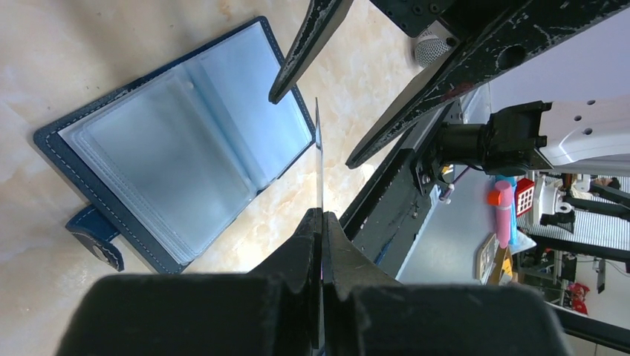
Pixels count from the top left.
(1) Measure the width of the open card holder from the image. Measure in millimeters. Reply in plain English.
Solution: A gripper closing on the open card holder needs an opening of about 102 mm.
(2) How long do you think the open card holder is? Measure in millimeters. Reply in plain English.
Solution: The physical length of the open card holder comes to roughly 172 mm.
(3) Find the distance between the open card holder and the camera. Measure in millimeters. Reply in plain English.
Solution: The distance from the camera to the open card holder is 180 mm.
